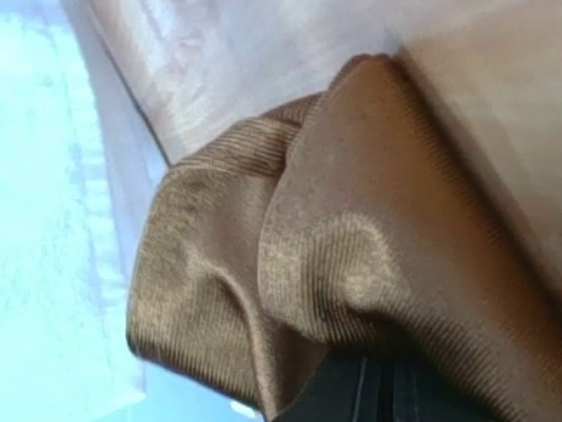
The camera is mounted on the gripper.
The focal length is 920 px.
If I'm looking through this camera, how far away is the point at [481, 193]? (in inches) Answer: approximately 4.5 in
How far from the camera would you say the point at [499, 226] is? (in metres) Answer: approximately 0.113 m
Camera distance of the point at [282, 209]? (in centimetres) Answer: approximately 12.9 cm
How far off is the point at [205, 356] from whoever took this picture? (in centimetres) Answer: approximately 14.7 cm
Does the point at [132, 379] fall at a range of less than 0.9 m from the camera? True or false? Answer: true
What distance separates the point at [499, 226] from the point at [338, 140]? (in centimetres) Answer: approximately 2.5 cm
